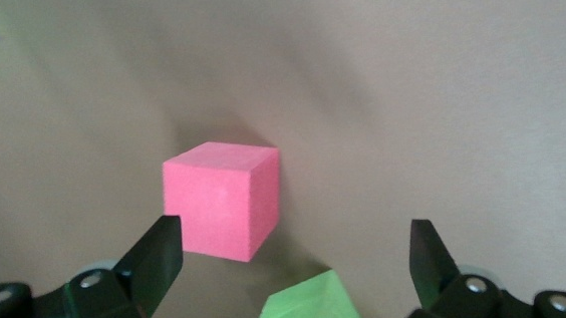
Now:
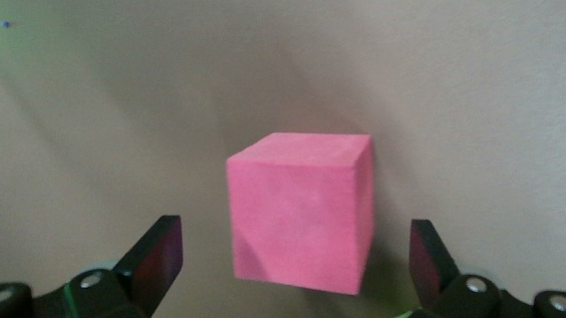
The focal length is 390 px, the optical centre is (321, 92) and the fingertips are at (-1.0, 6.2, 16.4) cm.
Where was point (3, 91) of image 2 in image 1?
out of view
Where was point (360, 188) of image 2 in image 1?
[258, 187]
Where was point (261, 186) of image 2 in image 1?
[186, 182]
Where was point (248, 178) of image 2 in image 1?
[178, 176]
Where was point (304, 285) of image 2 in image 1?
[213, 254]
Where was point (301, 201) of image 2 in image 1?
[213, 195]
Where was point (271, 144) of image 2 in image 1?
[201, 151]
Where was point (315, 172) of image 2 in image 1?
[225, 174]
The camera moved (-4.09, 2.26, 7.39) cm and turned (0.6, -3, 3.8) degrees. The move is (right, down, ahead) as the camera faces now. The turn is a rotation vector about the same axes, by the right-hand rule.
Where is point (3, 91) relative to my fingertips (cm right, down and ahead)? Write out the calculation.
In image 1: out of view, so can't triangulate
Estimated depth: about 28.4 cm
Right of the camera: about -23.4 cm
Down from the camera: about -0.1 cm
Offset = (right, down, depth) - fingertips = (-23.4, -0.1, 28.4) - (-1.0, 6.2, 16.4) = (-22.4, -6.3, 12.0) cm
Would closing now pinch that exact spot? no
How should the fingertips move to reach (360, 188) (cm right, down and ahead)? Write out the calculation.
In image 1: (258, 187)
Lens distortion: small
Corrected for the turn = (258, 187) rotated by (-0.6, 3, -3.8) degrees = (285, 194)
Shift in x = 285 - 360 = -75 px
Pixels from centre = 285 - 321 = -36 px
Depth = (focal length * move right - pixels from centre * move ahead) / shift = (390 * (-4.09) - (-36) * 7.39) / (-75) = (-1595.1 - (-266.04)) / (-75) = -1329.06 / (-75) = 17.7 cm
Right of the camera = (x - centre x) * depth / focal length = (360 - 321) * 17.7 / 390 = 1.8 cm
Down from the camera = (y - centre y) * depth / focal length = (188 - 92) * 17.7 / 390 = 4.4 cm
Offset = (right, down, depth) - fingertips = (1.8, 4.4, 17.7) - (-1.0, 6.2, 16.4) = (2.8, -1.8, 1.3) cm
Would closing now pinch that exact spot? maybe
